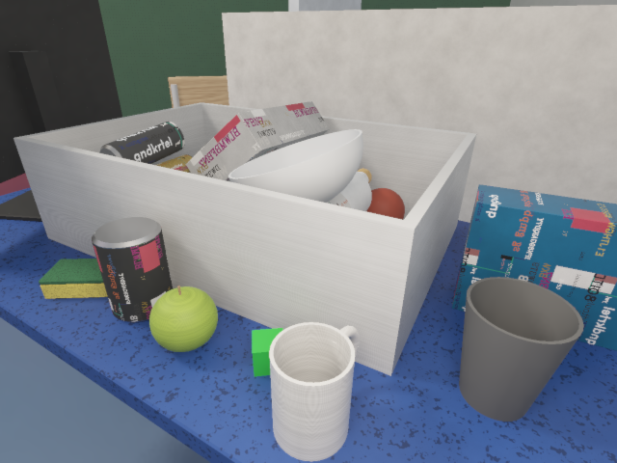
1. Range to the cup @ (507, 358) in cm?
30.3 cm
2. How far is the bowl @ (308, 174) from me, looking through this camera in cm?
39.1 cm
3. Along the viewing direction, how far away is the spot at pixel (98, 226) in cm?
54.6 cm
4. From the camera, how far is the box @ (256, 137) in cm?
53.6 cm
